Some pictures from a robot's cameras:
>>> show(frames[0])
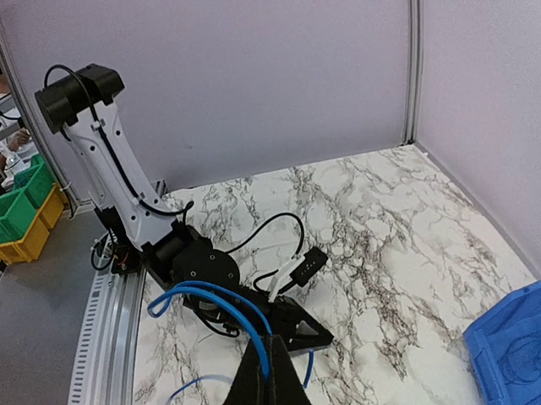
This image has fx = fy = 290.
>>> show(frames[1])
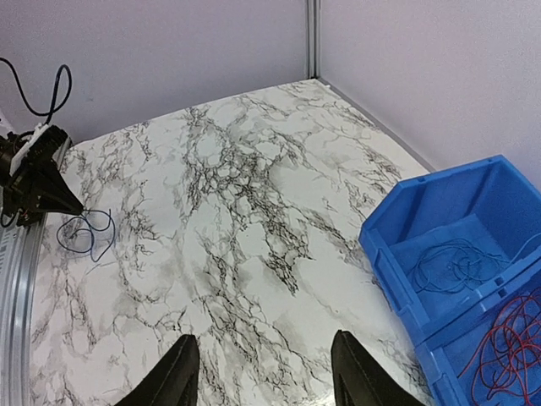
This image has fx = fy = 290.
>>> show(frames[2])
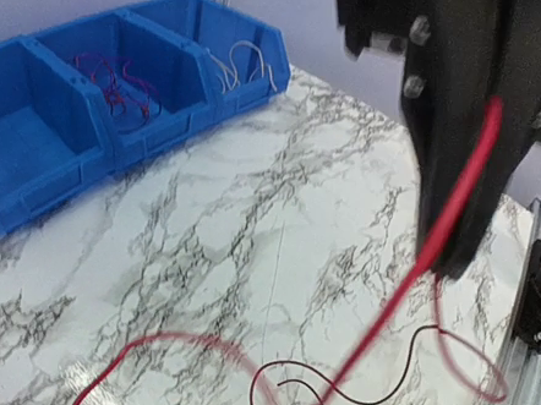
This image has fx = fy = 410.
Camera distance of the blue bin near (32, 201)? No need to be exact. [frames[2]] Somewhere near 0.36 m.
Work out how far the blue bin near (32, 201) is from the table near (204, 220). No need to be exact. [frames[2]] ~0.18 m
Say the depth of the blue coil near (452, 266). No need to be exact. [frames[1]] Estimated at 0.33 m.
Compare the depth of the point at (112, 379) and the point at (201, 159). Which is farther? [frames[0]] The point at (201, 159) is further away.
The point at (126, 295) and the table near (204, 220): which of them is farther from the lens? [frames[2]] The table near (204, 220) is more distant.
